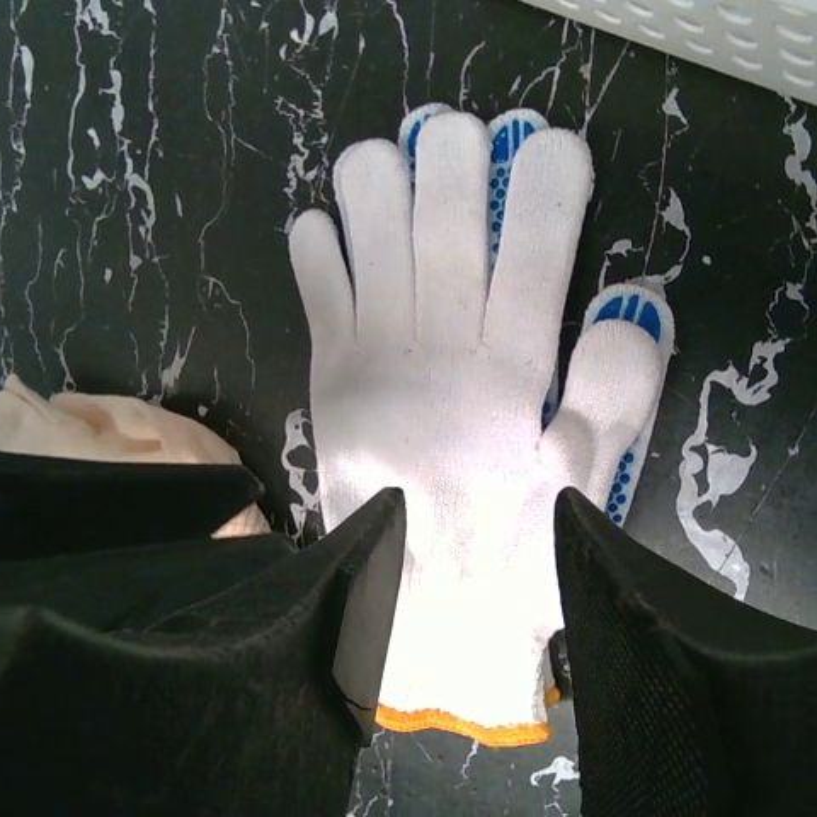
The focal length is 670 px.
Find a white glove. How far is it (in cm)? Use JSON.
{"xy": [434, 361], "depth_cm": 24.2}
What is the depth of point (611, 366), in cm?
21.6
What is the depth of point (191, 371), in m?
0.314
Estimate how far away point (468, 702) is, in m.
0.246
